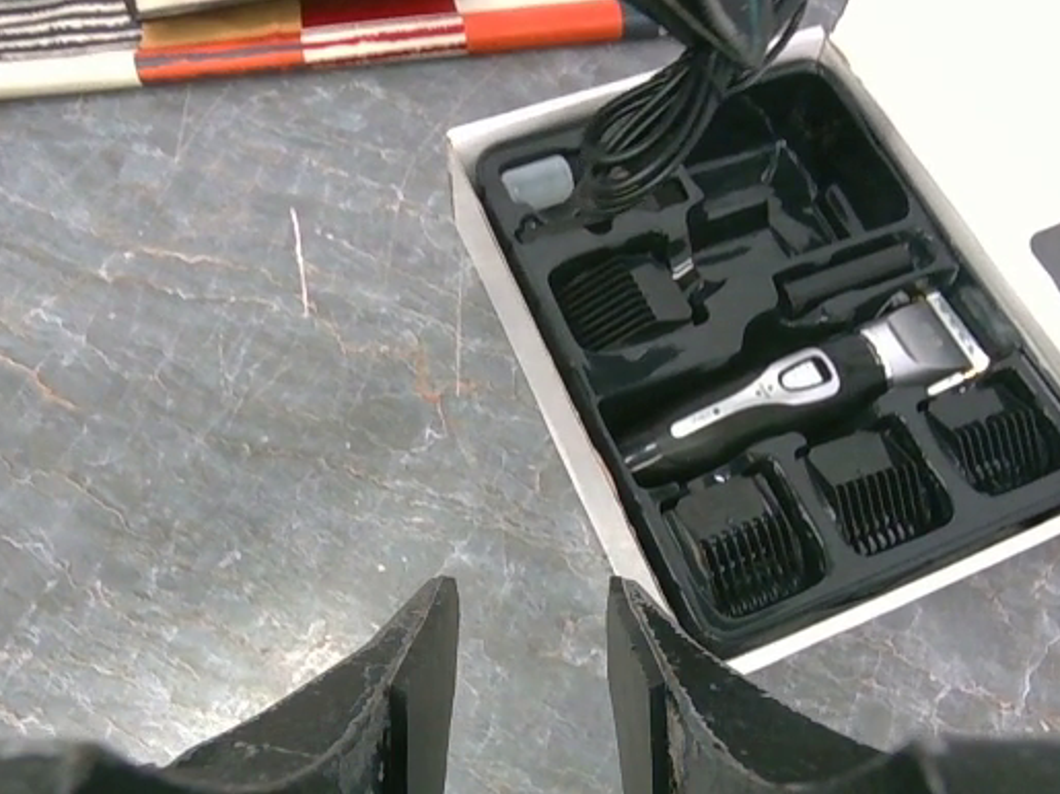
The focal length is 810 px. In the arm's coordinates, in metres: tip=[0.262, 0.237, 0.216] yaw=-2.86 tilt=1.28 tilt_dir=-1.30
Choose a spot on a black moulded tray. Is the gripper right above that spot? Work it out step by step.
Black moulded tray: pixel (801, 229)
Going straight down, the gripper lands at: (523, 732)
Error right in the picture ≈ 0.144 m
Error up in the picture ≈ 0.252 m
Picture right, in the arm's axes = (cos(yaw), sin(yaw)) = (cos(-2.86), sin(-2.86)) = (-0.961, -0.278)
Picture up, in the arm's axes = (-sin(yaw), cos(yaw)) = (0.278, -0.961)
Move = error right · picture right + error up · picture up = 0.144 · (-0.961, -0.278) + 0.252 · (0.278, -0.961) = (-0.068, -0.282) m
New position = tip + move = (0.262, 0.237) + (-0.068, -0.282) = (0.194, -0.045) m
Length of the move = √((-0.068)² + (-0.282)²) = 0.290 m
Lined up (within 0.02 m)? 0.290 ≥ 0.02, so no
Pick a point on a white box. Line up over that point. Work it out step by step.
White box: pixel (1030, 110)
Going straight down, the gripper lands at: (523, 732)
Error right in the picture ≈ 0.244 m
Error up in the picture ≈ 0.283 m
Picture right, in the arm's axes = (cos(yaw), sin(yaw)) = (cos(-2.86), sin(-2.86)) = (-0.961, -0.278)
Picture up, in the arm's axes = (-sin(yaw), cos(yaw)) = (0.278, -0.961)
Move = error right · picture right + error up · picture up = 0.244 · (-0.961, -0.278) + 0.283 · (0.278, -0.961) = (-0.156, -0.340) m
New position = tip + move = (0.262, 0.237) + (-0.156, -0.340) = (0.106, -0.103) m
Length of the move = √((-0.156)² + (-0.340)²) = 0.374 m
Lined up before the move (within 0.02 m)? 0.374 ≥ 0.02, so no
